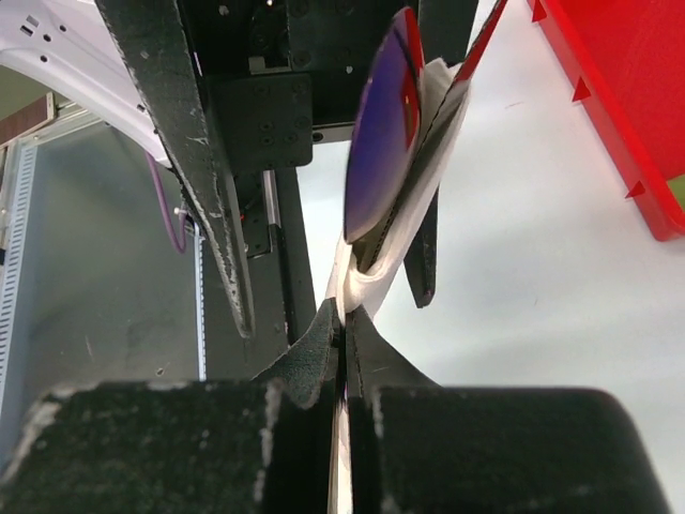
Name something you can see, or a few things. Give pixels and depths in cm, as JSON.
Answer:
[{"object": "spoon", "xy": [380, 139], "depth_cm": 9.7}]

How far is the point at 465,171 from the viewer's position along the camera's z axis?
21.28 inches

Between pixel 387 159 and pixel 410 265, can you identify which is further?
pixel 410 265

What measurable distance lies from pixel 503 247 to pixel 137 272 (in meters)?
0.52

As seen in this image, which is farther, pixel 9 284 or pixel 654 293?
pixel 9 284

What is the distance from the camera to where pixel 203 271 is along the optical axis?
596 mm

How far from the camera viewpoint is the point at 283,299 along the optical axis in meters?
0.55

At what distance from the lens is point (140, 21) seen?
0.12 m

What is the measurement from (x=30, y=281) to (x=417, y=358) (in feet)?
2.12

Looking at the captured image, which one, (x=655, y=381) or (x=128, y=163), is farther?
(x=128, y=163)

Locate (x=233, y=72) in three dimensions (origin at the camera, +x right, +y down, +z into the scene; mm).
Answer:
(-43, -72, 160)

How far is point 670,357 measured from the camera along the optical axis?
413 mm

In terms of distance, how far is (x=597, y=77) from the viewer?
1.493ft

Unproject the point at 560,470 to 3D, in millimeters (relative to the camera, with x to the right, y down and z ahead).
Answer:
(16, 16, 30)

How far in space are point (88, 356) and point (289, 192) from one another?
0.38 m

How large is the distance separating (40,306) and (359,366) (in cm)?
76.1

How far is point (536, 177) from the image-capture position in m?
0.51

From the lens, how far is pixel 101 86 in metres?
0.40
